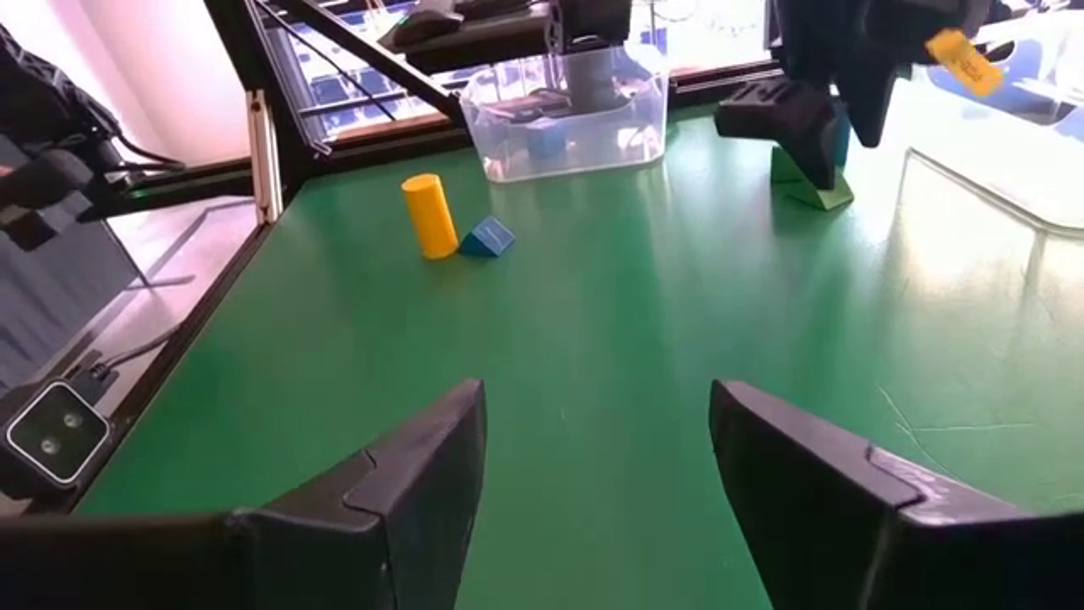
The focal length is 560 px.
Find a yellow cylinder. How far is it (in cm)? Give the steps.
Pixel: (424, 188)
Opposite edges: (418, 177), (444, 256)
Apparent span = √((444 - 418)² + (256 - 177)²) = 83 px
Real span ≈ 6.6 cm
Depth = focal length × real span / apparent span = 560 × 6.6 / 83 = 44.5 cm
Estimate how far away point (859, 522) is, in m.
0.06
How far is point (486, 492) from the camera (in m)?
0.26
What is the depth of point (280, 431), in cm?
31.8
